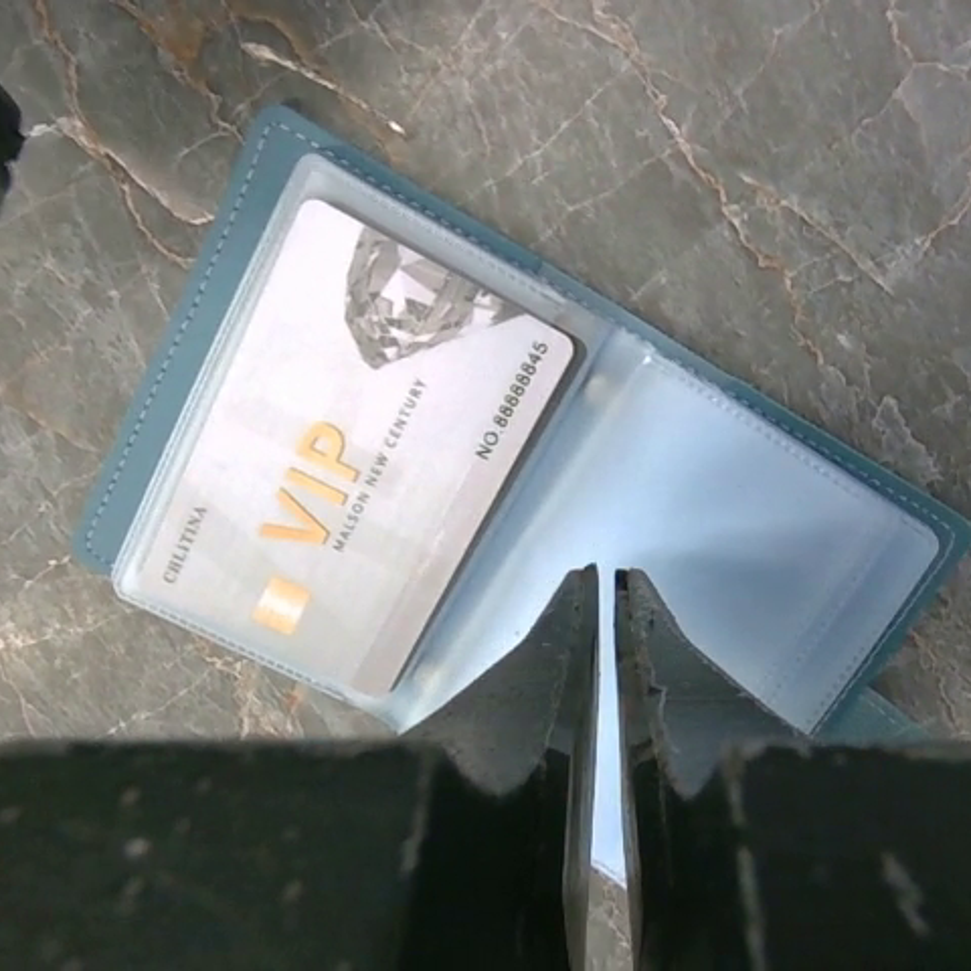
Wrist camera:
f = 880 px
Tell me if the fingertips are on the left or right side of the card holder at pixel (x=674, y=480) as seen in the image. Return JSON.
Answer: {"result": "left"}
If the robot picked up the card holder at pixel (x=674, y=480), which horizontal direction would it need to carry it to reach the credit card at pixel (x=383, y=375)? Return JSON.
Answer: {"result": "left"}
